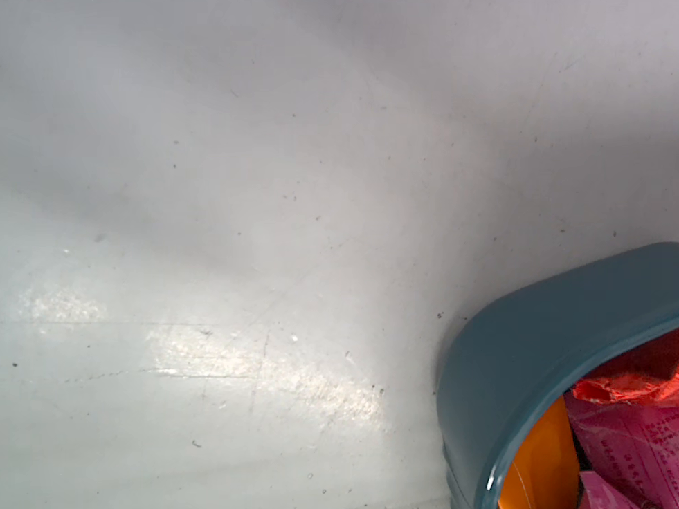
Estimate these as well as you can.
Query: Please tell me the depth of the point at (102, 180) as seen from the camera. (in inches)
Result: Looks like 5.4 in.
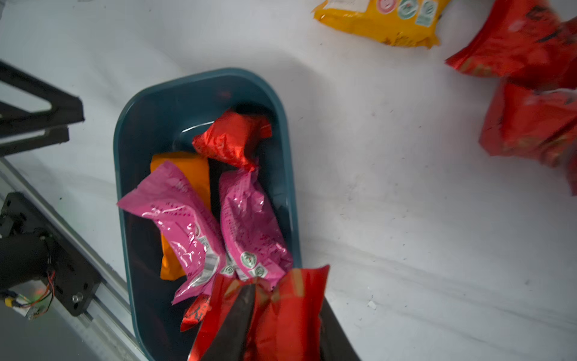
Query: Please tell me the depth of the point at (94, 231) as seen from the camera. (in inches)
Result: Looks like 11.0 in.
